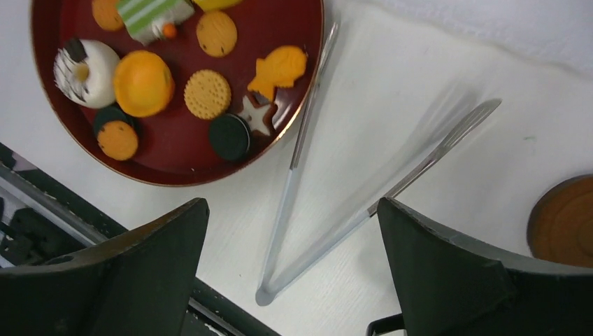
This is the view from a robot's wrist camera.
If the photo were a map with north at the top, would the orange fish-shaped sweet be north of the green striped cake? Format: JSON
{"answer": "no"}
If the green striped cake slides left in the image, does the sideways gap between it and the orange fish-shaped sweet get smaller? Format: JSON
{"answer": "no"}
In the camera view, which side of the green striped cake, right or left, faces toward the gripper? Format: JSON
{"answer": "right"}
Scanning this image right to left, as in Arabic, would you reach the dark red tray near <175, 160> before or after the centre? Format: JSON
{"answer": "after"}
